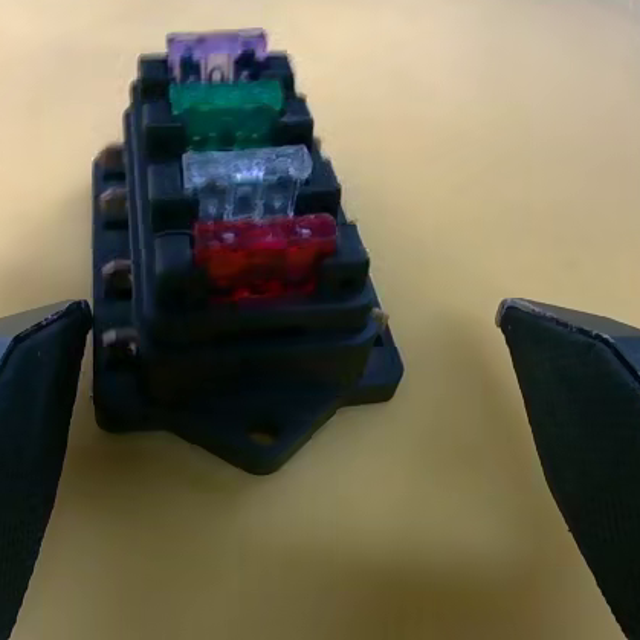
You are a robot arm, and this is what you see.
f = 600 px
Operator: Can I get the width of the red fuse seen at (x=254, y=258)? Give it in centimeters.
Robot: 1.2 cm
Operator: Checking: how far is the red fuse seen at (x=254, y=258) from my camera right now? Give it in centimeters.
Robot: 8.7 cm
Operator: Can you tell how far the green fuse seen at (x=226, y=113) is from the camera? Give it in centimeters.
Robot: 10.6 cm
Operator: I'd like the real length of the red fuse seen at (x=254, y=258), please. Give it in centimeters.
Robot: 2.0 cm
